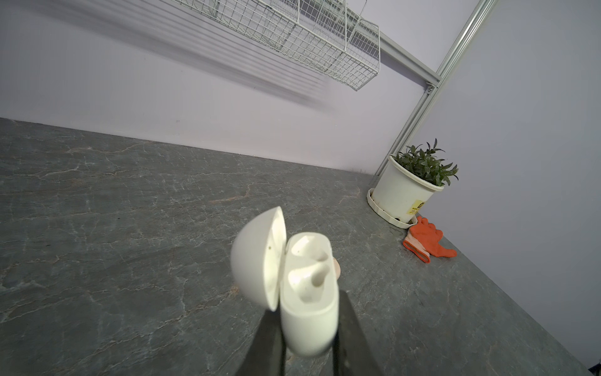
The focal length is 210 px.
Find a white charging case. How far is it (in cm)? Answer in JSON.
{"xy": [280, 270], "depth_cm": 8.1}
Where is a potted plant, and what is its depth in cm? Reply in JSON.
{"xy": [416, 175], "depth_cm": 56.3}
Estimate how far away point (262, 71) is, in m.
0.529
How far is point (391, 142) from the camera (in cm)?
89.2
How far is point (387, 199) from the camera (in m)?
0.612
